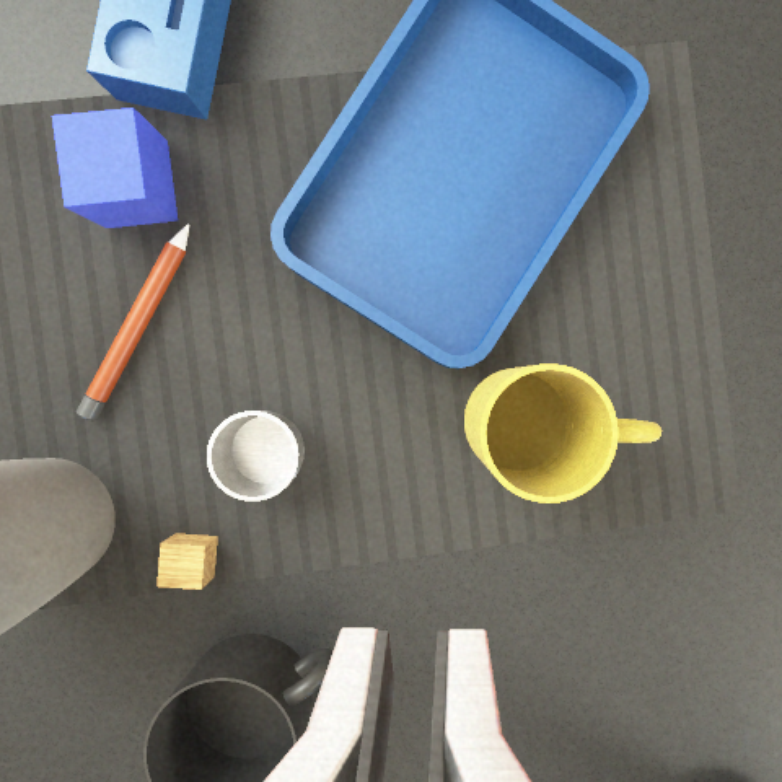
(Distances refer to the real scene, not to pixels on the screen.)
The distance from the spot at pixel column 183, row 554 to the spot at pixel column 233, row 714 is 11.1 cm.
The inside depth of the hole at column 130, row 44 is 0.8 cm.
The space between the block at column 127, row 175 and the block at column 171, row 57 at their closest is 1.8 cm.
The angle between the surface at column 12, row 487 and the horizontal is 89°.
